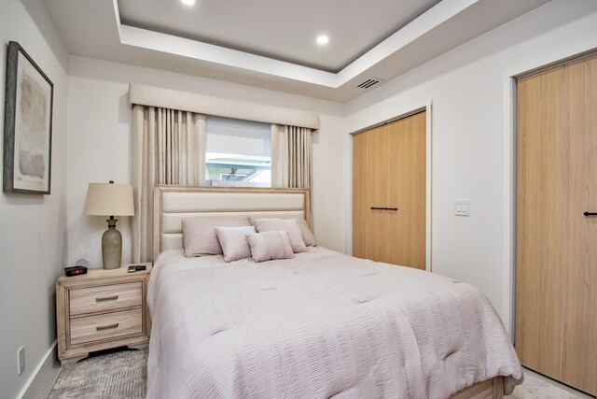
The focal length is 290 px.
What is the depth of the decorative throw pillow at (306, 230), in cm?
311.5
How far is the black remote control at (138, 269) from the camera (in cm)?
255.4
